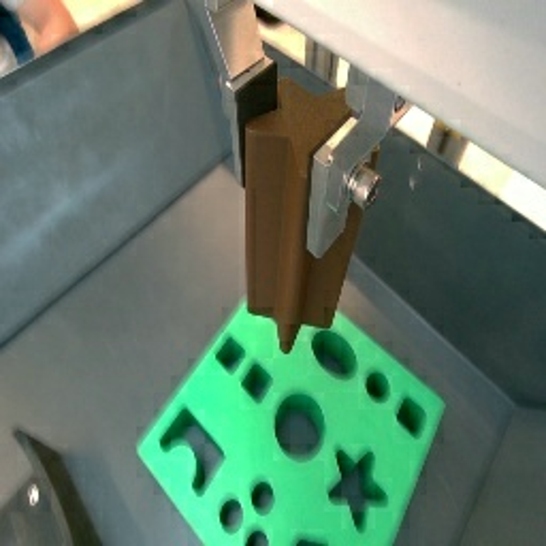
does the surface at 493,489 sit closer to the lens than the peg seen at 288,225 does
[A] No
[B] Yes
Answer: [A] No
Is the surface at 235,444 located more distant from the camera compared to the surface at 97,220?
[A] No
[B] Yes
Answer: [A] No
Can you tell how far the surface at 231,510 is from the camera?
[A] 33.3 centimetres
[B] 48.1 centimetres
Answer: [A] 33.3 centimetres
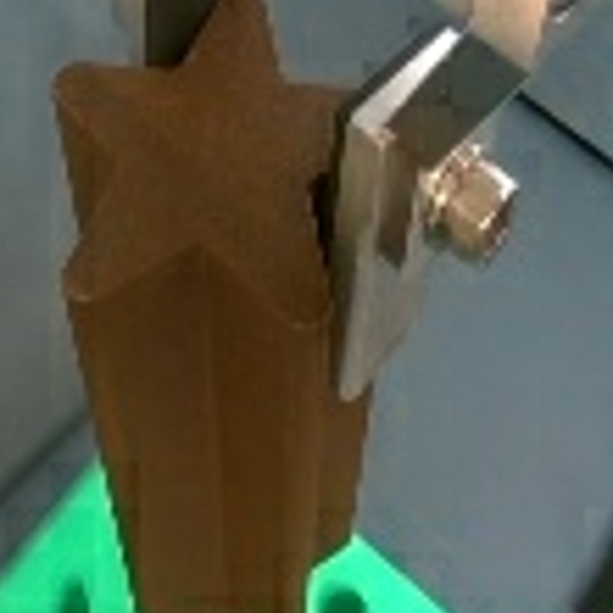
does the surface at 253,348 sit closer to the lens than the surface at 47,437 does
[A] No
[B] Yes
Answer: [B] Yes
Is the surface at 153,41 located more distant from the camera compared to the surface at 108,604?
[A] Yes
[B] No
Answer: [B] No
Can you tell how far the surface at 593,342 is from the camera?
[A] 54.7 centimetres
[B] 25.0 centimetres
[C] 119.8 centimetres
Answer: [A] 54.7 centimetres
